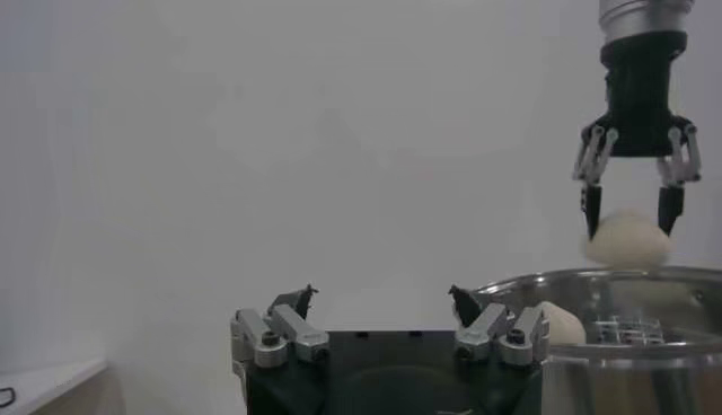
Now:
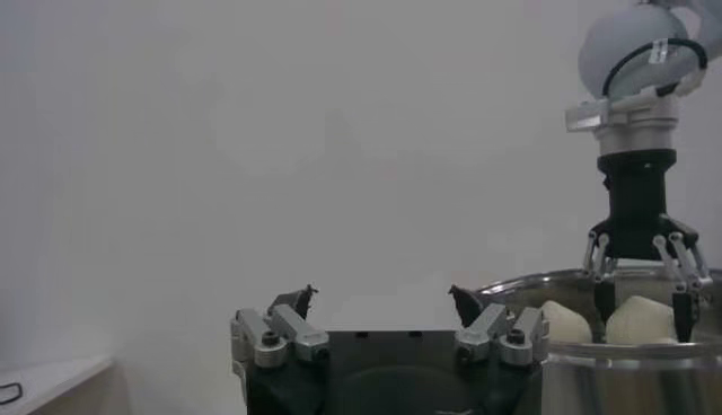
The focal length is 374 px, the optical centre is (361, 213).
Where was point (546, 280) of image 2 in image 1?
[540, 280]
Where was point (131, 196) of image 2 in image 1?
[127, 198]
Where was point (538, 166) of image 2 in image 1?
[533, 167]
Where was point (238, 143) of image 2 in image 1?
[234, 145]
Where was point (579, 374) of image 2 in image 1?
[573, 375]
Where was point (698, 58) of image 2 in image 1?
moved
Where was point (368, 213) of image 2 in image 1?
[364, 214]
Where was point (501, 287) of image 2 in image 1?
[496, 287]
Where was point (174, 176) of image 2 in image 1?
[170, 178]
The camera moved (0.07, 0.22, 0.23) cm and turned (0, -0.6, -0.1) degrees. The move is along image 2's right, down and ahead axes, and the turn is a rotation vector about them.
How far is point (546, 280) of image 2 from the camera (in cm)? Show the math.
Match in image 1: (540, 280)
Lens distortion: small
Corrected for the turn = (540, 280) rotated by (0, 0.6, 0.1) degrees = (545, 281)
Shift in x = 545 - 546 = -1 px, too small to triangulate
Depth by eye ~ 51.4 cm
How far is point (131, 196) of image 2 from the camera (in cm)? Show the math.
Match in image 1: (127, 198)
Lens distortion: small
Corrected for the turn = (127, 198) rotated by (0, 0.6, 0.1) degrees = (132, 198)
Shift in y = 198 - 196 = 2 px, too small to triangulate
Depth by eye ~ 67.0 cm
